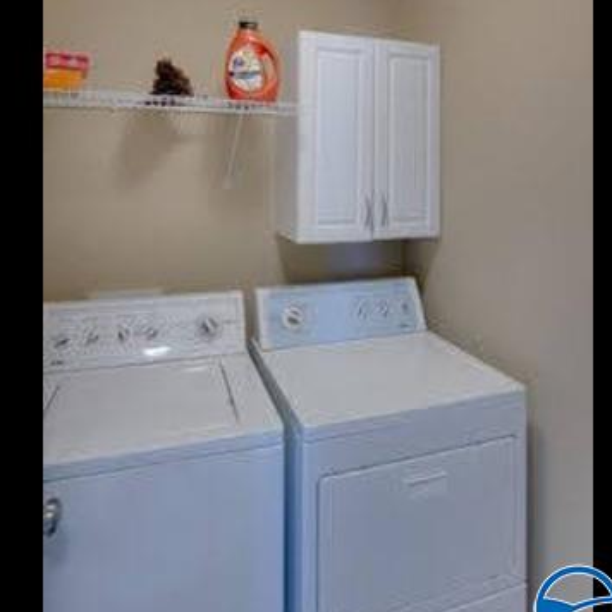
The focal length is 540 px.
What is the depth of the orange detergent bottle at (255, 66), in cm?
187.9
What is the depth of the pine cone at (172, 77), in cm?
182.6
